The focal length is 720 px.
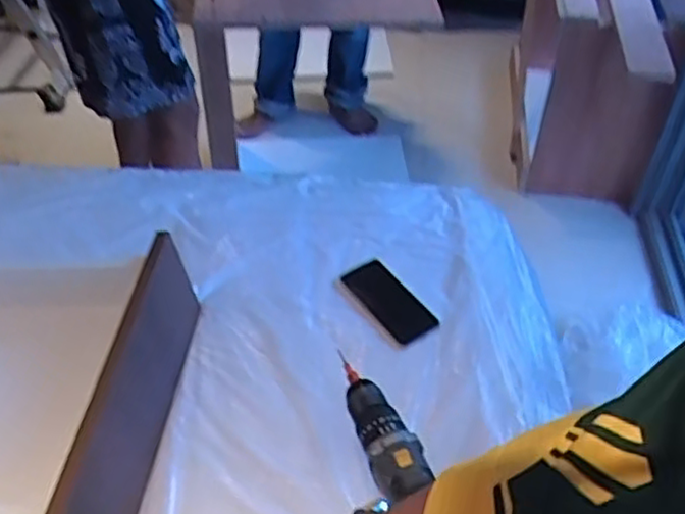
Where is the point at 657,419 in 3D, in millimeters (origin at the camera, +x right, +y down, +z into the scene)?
(94, 48, 213)

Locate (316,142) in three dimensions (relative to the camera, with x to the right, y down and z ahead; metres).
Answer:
(-0.081, -0.358, 2.241)

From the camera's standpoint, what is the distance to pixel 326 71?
208.8 centimetres

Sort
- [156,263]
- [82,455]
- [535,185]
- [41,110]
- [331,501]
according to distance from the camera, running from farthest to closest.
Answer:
[41,110], [535,185], [156,263], [331,501], [82,455]

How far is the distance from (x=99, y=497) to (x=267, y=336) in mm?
325

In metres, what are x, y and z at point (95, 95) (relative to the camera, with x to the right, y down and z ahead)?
(-0.493, -0.322, 1.429)

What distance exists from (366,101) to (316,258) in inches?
51.22

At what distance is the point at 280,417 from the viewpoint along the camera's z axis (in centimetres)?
95.4

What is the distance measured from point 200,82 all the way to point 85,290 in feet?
2.153

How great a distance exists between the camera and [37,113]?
2278 millimetres

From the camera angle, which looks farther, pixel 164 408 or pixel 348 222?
pixel 348 222

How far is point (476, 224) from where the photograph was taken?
1.196 metres

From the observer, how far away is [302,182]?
1.257 m

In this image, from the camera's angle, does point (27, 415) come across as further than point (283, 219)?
No

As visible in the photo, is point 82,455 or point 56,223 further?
point 56,223

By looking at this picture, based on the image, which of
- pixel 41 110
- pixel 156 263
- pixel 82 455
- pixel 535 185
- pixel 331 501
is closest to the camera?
pixel 82 455

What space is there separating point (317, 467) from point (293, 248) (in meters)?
0.385

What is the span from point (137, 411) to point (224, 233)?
1.181 ft

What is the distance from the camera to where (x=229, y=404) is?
968 mm

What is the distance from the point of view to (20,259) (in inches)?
45.94

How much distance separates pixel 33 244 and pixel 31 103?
4.176 ft

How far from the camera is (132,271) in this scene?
0.979 metres

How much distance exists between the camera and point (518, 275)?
1.177 m
